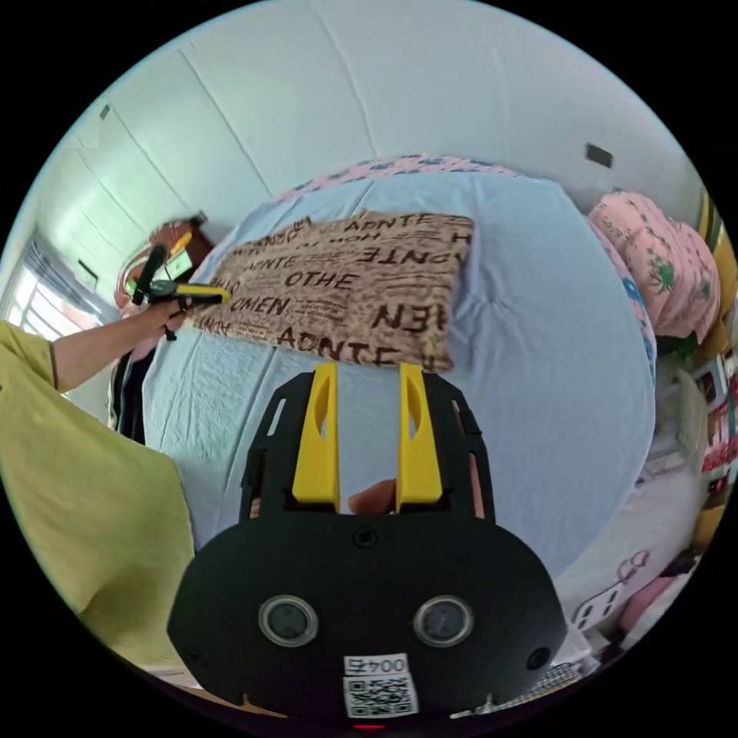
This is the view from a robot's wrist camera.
Tell me how far into the scene the spot at pixel 207,380 sits, measured from the camera.
1) 547 mm 2) 845 mm 3) 354 mm
3) 354 mm

Which of these two is further from the camera: the spot at pixel 548,410, the spot at pixel 294,427?
1) the spot at pixel 294,427 2) the spot at pixel 548,410
2) the spot at pixel 548,410

Estimate, in the real 3D scene, the distance from the spot at pixel 548,410 to the spot at pixel 234,202.
1) 356 mm 2) 922 mm 3) 1485 mm 4) 573 mm
3) 1485 mm

If I'm looking through this camera, how far away is the spot at pixel 324,463?
1) 69 mm 2) 36 mm
1) 69 mm

